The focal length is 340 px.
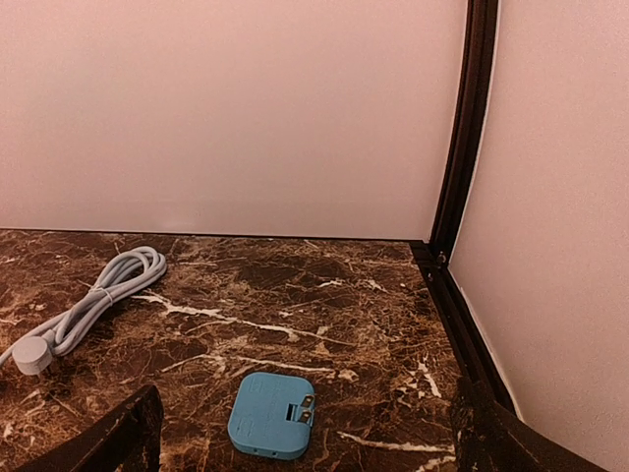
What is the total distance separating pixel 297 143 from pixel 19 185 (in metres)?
0.49

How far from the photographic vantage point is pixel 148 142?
1.353 ft

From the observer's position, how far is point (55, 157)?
41.5cm

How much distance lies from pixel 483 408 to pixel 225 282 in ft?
1.06

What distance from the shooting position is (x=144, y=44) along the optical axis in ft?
1.14

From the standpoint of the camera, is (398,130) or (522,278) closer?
(522,278)

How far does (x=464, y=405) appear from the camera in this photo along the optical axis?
84 millimetres

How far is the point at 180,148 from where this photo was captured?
0.42 metres

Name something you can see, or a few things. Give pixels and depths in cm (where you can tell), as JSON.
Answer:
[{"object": "grey coiled cord", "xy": [93, 295]}, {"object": "blue adapter", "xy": [272, 415], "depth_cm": 21.5}]

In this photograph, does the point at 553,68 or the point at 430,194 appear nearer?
the point at 553,68

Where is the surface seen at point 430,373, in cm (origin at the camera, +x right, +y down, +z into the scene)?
(11.0, 12.0, 26.5)

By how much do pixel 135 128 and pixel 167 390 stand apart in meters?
0.34

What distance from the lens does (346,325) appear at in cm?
31.6

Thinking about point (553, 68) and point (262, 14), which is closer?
point (553, 68)

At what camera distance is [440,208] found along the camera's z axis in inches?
18.00

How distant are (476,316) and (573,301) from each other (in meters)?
0.18

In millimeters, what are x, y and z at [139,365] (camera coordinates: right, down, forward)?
(-148, 114, 259)

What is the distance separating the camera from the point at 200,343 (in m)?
0.29
